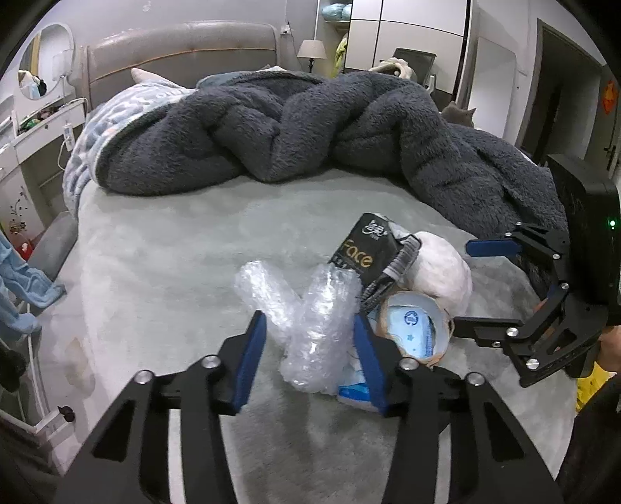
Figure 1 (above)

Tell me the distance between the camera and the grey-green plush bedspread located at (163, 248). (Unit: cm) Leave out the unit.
20
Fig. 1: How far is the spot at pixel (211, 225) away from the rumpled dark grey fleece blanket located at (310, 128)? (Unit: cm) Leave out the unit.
17
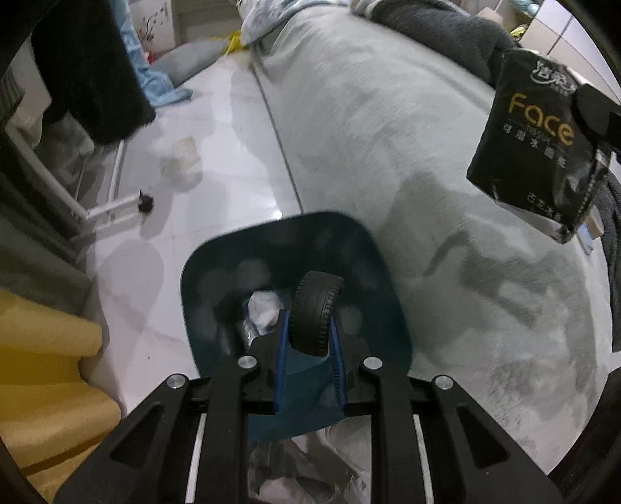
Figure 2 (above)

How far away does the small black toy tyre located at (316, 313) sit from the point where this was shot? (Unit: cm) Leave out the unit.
11
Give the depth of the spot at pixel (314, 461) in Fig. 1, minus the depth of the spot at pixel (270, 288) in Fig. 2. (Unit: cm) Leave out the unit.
-39
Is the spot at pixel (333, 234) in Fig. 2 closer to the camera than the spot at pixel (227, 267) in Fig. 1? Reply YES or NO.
NO.
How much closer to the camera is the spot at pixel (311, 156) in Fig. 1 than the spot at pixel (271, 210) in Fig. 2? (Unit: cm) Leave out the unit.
28
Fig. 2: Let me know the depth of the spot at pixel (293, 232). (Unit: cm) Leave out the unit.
29
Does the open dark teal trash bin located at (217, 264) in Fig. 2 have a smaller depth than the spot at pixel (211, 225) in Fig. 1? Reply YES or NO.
NO.
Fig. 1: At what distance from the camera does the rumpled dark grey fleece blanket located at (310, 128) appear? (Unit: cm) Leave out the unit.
27
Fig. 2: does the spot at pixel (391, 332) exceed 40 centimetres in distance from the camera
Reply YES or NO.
NO.
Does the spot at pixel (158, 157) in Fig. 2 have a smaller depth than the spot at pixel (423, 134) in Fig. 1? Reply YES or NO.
NO.
